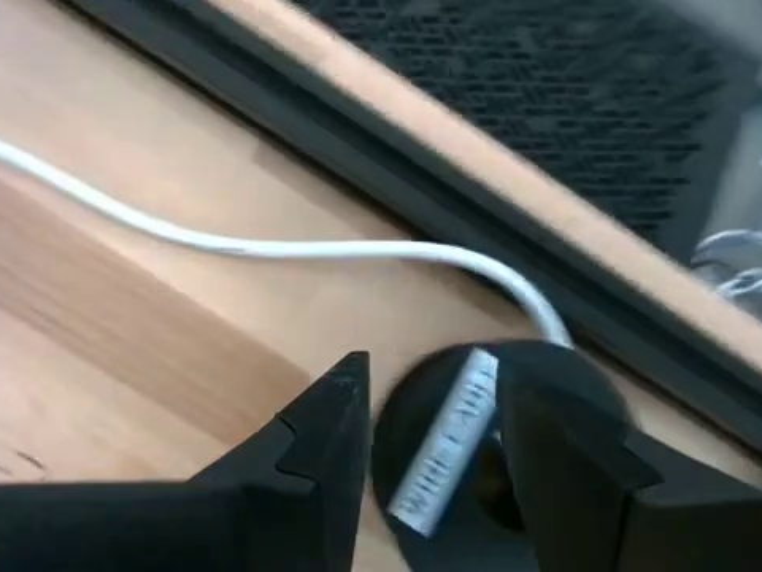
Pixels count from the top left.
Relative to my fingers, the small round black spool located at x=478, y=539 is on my right.
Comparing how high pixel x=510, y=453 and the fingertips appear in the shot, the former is lower.
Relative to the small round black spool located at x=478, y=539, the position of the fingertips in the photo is higher.
